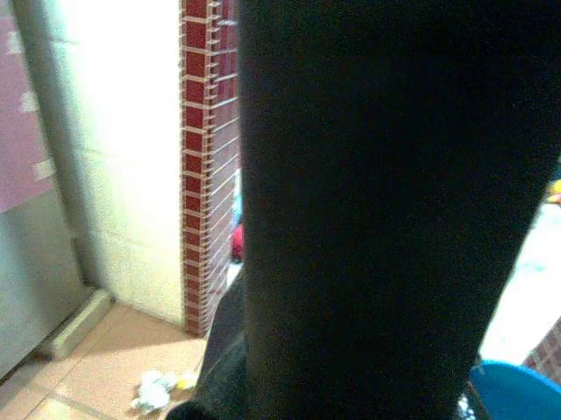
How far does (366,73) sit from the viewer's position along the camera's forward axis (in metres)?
0.061

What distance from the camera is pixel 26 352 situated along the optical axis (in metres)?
0.799

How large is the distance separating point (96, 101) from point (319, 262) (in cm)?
79.8

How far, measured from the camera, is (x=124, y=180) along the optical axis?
0.813m

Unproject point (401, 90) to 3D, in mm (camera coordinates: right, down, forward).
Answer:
(20, -20, 61)

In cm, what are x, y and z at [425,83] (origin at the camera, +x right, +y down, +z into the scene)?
(2.4, -2.1, 6.0)

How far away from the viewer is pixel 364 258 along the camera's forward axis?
0.070 m

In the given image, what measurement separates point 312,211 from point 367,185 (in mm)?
11

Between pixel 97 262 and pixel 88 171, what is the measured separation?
0.288m

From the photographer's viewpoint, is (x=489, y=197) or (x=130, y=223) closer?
(x=489, y=197)

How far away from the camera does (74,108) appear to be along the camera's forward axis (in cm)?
75.9

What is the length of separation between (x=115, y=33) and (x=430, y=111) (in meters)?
0.733

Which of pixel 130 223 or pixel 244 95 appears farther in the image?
pixel 130 223

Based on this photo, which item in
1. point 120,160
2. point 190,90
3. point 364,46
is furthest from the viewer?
point 120,160

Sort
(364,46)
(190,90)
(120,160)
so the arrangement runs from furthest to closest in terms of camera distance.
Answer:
(120,160)
(190,90)
(364,46)

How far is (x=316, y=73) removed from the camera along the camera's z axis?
0.208ft

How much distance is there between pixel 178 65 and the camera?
0.632 m

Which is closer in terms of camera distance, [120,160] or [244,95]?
[244,95]

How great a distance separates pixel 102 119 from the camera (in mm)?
750

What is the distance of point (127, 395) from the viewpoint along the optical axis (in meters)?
0.826

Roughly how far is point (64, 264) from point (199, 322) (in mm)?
357

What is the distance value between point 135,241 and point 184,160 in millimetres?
306

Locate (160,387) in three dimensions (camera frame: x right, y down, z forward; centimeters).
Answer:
(-28.6, 42.9, 83.2)
